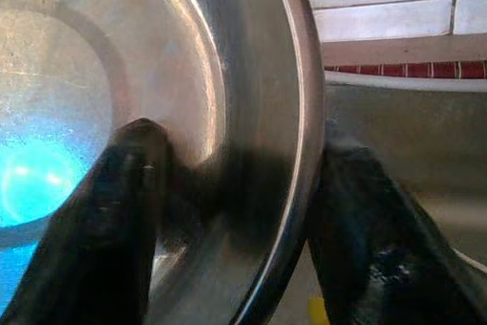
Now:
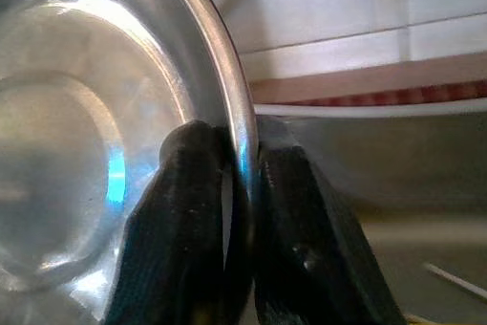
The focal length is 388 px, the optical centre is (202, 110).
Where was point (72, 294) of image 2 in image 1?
hidden
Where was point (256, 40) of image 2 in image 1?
hidden
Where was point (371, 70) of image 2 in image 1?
[410, 41]
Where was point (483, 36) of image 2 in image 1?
out of view
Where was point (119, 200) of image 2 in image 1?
hidden
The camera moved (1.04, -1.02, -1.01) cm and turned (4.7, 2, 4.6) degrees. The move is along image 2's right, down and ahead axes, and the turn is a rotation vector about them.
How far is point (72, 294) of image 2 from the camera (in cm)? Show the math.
In image 1: hidden, so can't triangulate
Estimated depth ~ 12.7 cm
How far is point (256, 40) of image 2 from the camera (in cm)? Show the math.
In image 1: hidden, so can't triangulate
Estimated depth ~ 42.2 cm
